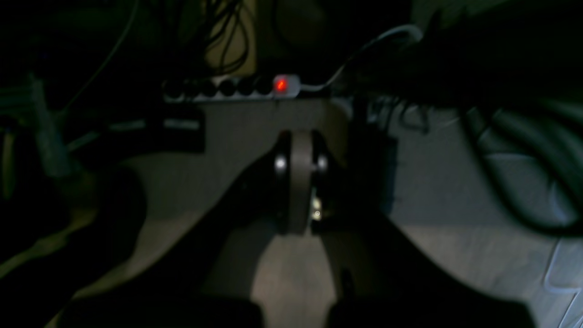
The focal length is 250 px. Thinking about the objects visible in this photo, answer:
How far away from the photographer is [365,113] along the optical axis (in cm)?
64.0

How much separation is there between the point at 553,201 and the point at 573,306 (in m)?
0.370

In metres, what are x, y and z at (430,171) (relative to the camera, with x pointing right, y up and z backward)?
(0.360, -0.012, -0.665)

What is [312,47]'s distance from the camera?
601 millimetres

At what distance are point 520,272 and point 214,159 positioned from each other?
0.948m

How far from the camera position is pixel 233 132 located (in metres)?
0.686

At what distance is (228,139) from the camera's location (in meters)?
0.692

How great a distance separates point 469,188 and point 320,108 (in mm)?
456

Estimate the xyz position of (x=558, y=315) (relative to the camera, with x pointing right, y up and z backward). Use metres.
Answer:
(0.799, -0.454, -0.731)

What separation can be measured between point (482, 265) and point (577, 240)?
25.8 cm

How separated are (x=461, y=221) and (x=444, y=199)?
3.32 inches

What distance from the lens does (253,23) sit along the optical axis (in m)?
0.599

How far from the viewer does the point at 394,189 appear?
685 mm

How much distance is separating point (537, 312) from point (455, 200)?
46.2cm

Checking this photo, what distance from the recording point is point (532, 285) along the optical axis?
2.345 feet

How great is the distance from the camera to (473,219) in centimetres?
68.5

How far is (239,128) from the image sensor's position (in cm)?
68.2

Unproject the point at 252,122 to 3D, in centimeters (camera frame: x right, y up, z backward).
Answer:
(-11.9, 11.9, -67.5)
